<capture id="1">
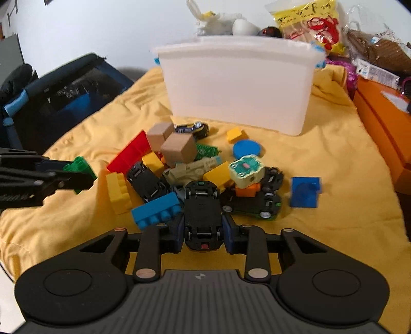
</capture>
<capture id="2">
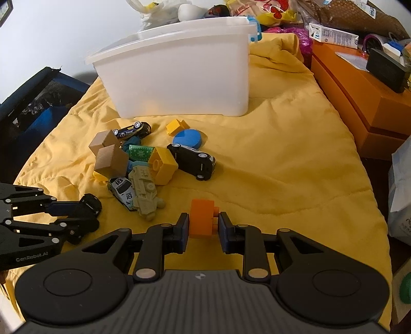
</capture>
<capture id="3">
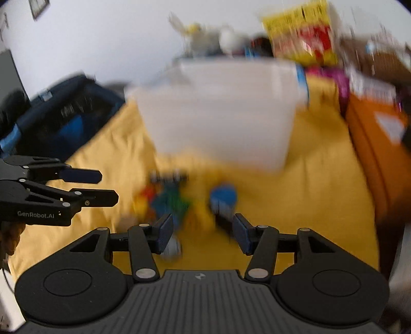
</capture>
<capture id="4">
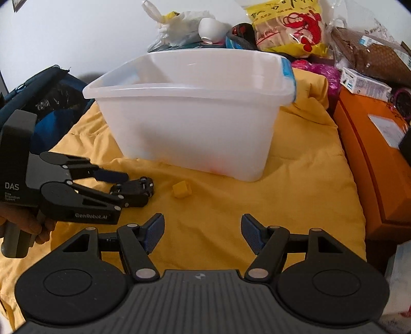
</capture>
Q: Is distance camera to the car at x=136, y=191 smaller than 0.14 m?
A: nope
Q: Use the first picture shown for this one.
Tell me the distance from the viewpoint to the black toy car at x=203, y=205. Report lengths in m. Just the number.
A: 0.140
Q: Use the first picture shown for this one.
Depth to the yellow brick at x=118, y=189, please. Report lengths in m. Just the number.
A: 0.204
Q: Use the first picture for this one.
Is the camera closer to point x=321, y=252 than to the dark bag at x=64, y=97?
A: yep
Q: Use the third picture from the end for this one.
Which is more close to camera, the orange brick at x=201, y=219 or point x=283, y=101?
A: orange brick at x=201, y=219
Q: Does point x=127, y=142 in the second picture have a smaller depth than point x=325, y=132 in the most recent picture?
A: yep
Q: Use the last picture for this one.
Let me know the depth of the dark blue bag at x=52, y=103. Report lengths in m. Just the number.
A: 0.777
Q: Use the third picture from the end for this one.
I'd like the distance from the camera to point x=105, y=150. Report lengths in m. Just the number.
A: 0.205
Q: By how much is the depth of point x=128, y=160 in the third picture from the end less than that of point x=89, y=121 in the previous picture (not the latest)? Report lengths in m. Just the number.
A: 0.461
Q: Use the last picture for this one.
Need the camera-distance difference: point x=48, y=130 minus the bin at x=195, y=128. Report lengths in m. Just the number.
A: 0.296
